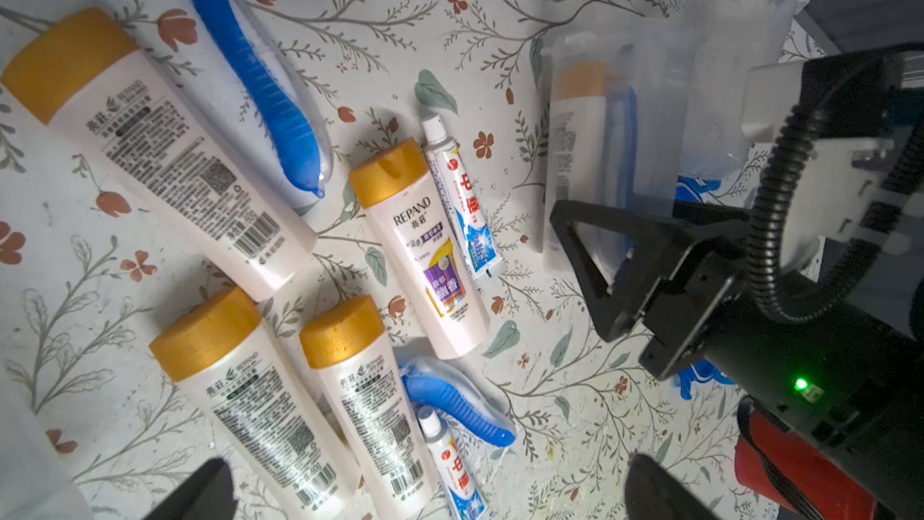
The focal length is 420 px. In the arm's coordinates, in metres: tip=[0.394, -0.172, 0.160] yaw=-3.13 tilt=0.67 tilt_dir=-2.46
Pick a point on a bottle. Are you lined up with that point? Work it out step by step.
Bottle: pixel (83, 79)
Where the gripper would land if it went straight down: (276, 326)
Error right in the picture ≈ -0.070 m
Error up in the picture ≈ 0.100 m
Picture right, in the arm's axes = (cos(yaw), sin(yaw)) = (cos(-3.13), sin(-3.13)) = (-1.000, -0.012)
Picture up, in the arm's axes = (-sin(yaw), cos(yaw)) = (0.012, -1.000)
Move = error right × picture right + error up × picture up = -0.070 × (-1.000, -0.012) + 0.100 × (0.012, -1.000) = (0.071, -0.099) m
Goal = tip + move = (0.394, -0.172) + (0.071, -0.099) = (0.465, -0.271) m
Length of the move = √(0.071² + (-0.099)²) = 0.122 m
Lined up (within 0.02 m)? 0.122 ≥ 0.02, so no
